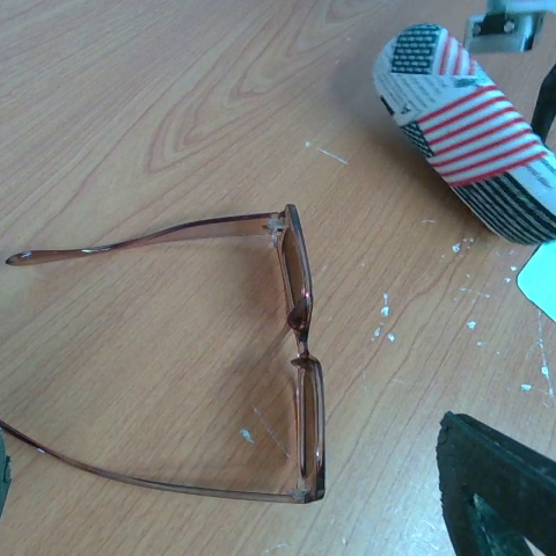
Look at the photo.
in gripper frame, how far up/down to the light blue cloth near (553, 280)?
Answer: 2.4 inches down
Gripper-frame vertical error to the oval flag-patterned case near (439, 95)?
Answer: 2.3 inches up
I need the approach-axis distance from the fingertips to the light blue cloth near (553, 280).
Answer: ~8.5 inches
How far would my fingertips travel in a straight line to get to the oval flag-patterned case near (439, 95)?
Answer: ~10.7 inches
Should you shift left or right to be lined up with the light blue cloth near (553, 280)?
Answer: right
